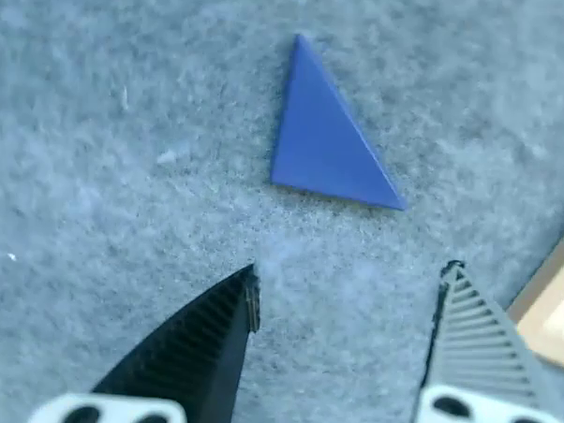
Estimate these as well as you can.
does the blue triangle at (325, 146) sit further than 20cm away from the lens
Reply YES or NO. NO
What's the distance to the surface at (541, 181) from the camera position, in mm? I'd say 148mm.
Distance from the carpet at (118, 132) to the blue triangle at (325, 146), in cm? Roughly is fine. Around 7cm.
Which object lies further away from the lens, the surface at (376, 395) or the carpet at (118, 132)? The surface at (376, 395) is further.
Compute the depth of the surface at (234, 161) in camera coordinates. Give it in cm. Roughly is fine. It's about 14cm away.
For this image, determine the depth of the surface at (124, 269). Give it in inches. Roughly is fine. About 6in.
